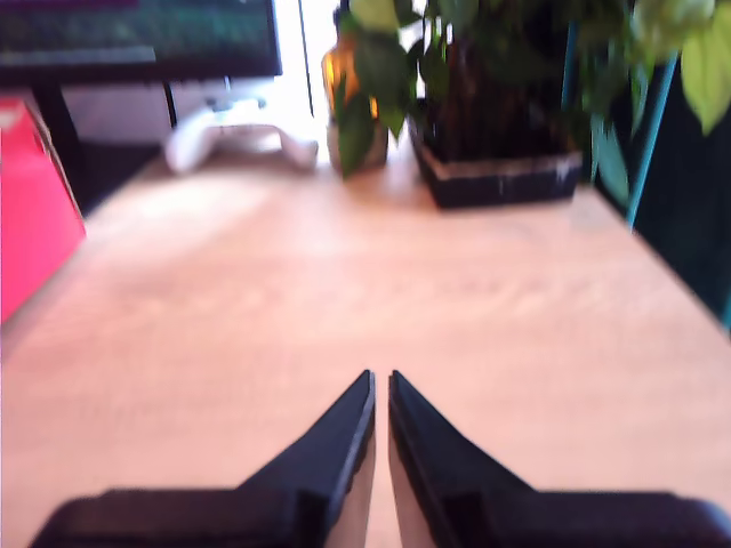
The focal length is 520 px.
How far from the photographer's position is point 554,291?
34.6cm

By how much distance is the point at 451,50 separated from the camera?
43.2 cm

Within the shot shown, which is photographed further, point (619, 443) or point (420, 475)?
point (619, 443)

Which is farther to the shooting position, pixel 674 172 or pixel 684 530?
pixel 674 172

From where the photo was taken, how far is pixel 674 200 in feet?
1.795

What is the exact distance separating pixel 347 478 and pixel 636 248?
0.363m

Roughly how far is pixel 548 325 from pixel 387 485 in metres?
0.145

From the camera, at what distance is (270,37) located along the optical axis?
1.285 ft

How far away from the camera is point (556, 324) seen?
0.318 m

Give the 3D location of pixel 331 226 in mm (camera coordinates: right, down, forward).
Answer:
(-34, -40, 433)

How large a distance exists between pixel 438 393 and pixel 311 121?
0.360 meters

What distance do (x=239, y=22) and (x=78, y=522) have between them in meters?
0.402

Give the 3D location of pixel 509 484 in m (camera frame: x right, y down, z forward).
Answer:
(0.021, 0.032, 0.078)

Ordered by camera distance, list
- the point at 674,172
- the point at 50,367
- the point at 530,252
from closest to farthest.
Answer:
the point at 50,367 < the point at 530,252 < the point at 674,172

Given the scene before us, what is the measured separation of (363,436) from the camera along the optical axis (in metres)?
0.100

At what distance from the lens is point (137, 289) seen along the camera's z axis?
0.369 meters

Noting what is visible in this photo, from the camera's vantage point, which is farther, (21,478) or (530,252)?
(530,252)

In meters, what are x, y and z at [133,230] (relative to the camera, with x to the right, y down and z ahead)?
(-0.203, -0.037, 0.443)

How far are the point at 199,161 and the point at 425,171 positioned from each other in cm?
24.3

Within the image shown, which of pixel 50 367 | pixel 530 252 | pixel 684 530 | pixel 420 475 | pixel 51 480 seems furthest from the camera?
pixel 530 252

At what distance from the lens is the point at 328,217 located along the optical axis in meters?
0.445

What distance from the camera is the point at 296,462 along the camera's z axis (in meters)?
0.086

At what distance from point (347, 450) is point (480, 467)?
2.2cm
